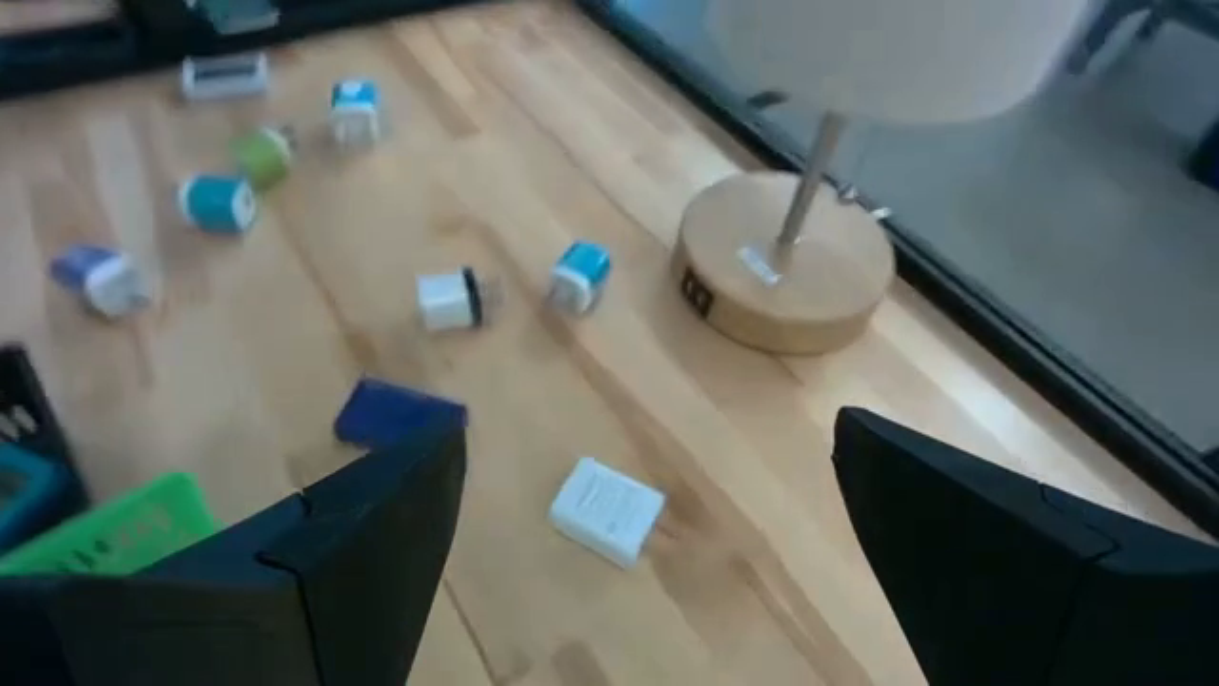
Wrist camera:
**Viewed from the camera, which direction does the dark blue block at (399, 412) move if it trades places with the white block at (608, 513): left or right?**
Right

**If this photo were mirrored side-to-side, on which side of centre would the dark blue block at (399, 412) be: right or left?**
Right

